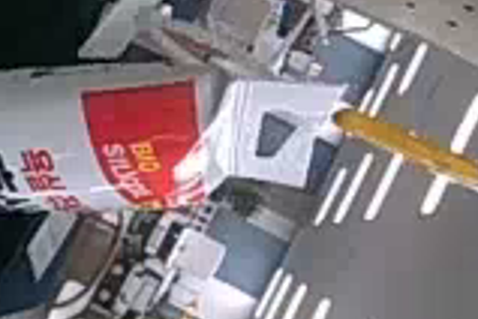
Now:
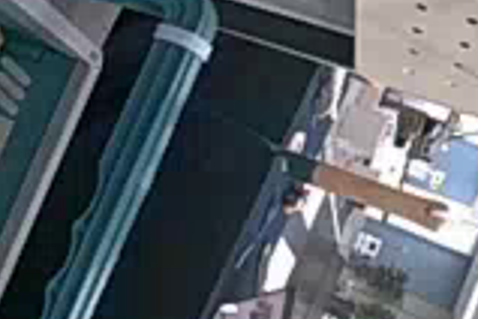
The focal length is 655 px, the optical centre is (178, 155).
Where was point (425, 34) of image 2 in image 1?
out of view
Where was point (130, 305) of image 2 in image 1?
out of view
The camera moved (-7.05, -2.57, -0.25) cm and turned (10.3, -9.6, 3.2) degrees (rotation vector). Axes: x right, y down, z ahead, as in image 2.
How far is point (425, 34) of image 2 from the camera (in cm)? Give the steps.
In image 1: out of view, so can't triangulate
Estimated depth ≈ 40.0 cm
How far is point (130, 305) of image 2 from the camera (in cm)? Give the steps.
In image 1: out of view, so can't triangulate
Estimated depth ≈ 151.7 cm
